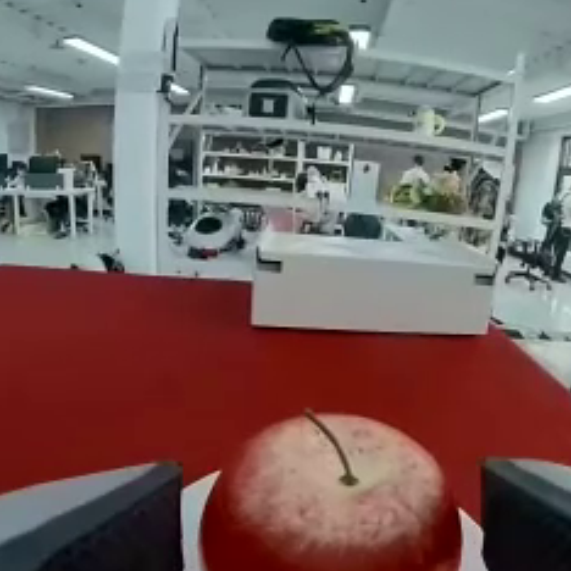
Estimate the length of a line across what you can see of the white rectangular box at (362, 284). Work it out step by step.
Actual size ~ 24.0 cm
Edge pixels: (255, 280), (492, 289)
Apparent size = sqrt((492 - 255)**2 + (289 - 280)**2) = 237 px
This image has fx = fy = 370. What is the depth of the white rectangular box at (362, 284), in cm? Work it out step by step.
Depth = focal length * actual size / apparent size = 370 * 24.0 / 237 = 37.5 cm
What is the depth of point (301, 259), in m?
0.342
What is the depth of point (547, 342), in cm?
247.1
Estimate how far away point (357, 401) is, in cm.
25.6
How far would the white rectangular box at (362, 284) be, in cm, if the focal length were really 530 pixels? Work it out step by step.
Depth = focal length * actual size / apparent size = 530 * 24.0 / 237 = 53.7 cm
